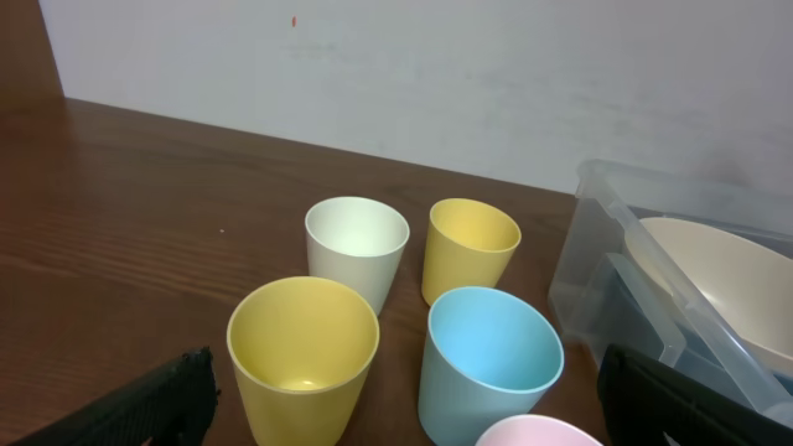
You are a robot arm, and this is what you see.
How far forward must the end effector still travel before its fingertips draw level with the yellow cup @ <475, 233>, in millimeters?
247 mm
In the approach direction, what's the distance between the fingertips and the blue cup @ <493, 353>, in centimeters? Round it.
13 cm
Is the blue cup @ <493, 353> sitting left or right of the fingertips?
Right
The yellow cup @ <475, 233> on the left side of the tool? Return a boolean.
False
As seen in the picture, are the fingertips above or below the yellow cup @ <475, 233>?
Below
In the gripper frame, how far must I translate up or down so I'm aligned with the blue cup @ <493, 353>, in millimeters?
126 mm down
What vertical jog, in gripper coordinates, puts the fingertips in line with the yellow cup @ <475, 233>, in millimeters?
93 mm down
